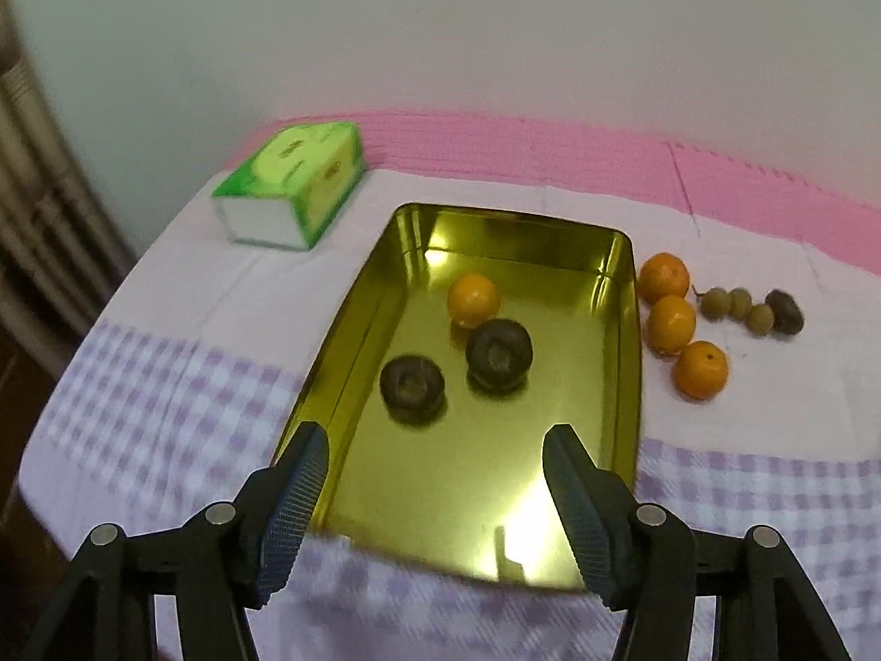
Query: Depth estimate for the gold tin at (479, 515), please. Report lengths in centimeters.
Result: 21.6cm, roughly.
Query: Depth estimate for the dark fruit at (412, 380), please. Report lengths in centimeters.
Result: 24.9cm, roughly.
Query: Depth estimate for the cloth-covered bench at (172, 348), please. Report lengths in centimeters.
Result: 30.4cm, roughly.
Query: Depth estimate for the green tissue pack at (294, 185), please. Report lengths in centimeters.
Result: 32.4cm, roughly.
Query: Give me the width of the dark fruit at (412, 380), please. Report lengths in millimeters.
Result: Somewhere near 38mm.
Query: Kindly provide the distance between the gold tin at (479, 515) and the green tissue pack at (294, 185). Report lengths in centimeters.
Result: approx 28.2cm
